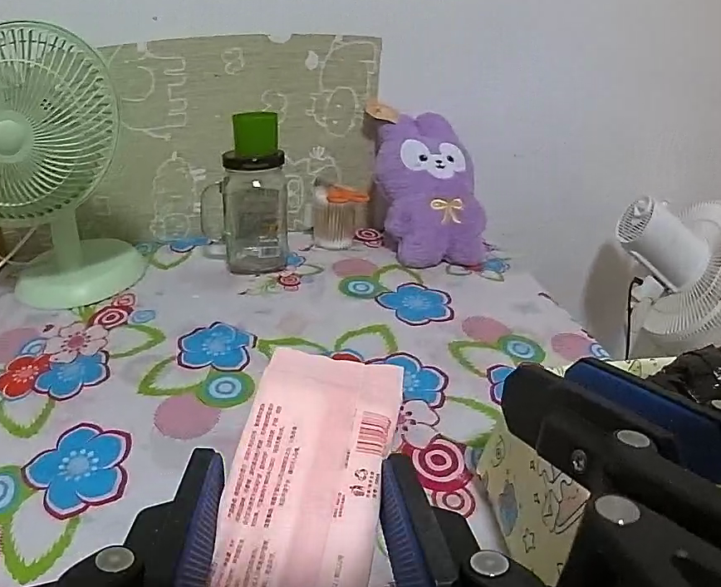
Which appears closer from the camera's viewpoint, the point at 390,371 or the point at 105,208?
the point at 390,371

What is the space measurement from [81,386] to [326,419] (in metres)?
0.358

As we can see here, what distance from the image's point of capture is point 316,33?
2.072 ft

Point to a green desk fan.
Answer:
(17, 150)

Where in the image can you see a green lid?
(256, 134)

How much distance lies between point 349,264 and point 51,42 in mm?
430

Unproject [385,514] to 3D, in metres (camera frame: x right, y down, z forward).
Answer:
(0.007, 0.050, 0.109)

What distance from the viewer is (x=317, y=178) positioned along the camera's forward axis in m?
0.724

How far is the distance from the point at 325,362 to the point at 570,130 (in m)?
0.793

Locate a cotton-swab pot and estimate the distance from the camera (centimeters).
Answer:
(332, 221), 67.5 centimeters

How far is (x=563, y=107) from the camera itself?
0.763 meters

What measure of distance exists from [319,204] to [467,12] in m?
0.366

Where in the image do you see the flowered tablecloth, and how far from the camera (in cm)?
[91,383], 40.2 cm

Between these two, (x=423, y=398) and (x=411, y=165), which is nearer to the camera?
(x=423, y=398)

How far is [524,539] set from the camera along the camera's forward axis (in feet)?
0.825

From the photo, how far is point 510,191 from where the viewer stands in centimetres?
81.0

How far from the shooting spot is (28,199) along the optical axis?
425 millimetres

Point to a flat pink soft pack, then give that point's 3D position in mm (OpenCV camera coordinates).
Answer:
(292, 500), at (-15, 48, 111)

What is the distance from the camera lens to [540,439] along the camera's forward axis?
11.0 cm

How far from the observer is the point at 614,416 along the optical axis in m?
0.096

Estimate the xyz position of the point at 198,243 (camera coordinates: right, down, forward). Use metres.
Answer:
(-0.225, -0.072, 0.688)

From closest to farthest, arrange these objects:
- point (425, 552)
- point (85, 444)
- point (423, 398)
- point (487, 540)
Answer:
point (425, 552), point (487, 540), point (85, 444), point (423, 398)
